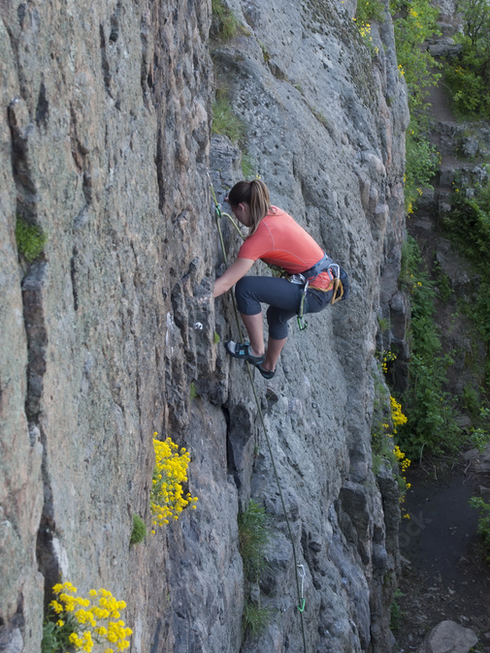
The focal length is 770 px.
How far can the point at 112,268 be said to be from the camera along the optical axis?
3746 mm

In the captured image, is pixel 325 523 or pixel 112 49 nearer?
pixel 112 49

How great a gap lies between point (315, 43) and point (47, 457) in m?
7.03

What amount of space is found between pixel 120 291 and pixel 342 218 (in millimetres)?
4698

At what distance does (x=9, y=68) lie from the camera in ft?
8.81

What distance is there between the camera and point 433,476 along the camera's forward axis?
1455cm

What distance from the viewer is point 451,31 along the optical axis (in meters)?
18.4

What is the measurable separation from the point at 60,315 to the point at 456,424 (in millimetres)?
12942

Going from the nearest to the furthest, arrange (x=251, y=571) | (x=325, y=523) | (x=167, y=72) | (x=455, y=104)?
(x=167, y=72)
(x=251, y=571)
(x=325, y=523)
(x=455, y=104)

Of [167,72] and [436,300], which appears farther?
[436,300]

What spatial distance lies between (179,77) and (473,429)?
11.9 meters

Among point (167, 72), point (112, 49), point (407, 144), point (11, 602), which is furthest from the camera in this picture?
point (407, 144)

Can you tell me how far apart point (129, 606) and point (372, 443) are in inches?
266

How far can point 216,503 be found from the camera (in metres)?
5.58

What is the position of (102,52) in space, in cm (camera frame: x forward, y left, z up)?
(363, 67, 130)

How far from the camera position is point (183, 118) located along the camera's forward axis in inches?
201

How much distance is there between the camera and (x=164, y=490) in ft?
15.1

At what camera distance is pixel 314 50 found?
28.3 ft

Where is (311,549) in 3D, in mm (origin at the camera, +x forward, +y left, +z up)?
(7187, -617, -2040)

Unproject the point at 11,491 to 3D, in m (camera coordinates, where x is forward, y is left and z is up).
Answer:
(2.66, 0.77, -0.55)

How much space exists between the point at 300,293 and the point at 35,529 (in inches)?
137

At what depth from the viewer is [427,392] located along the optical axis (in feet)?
48.7

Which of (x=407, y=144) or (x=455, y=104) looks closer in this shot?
(x=407, y=144)
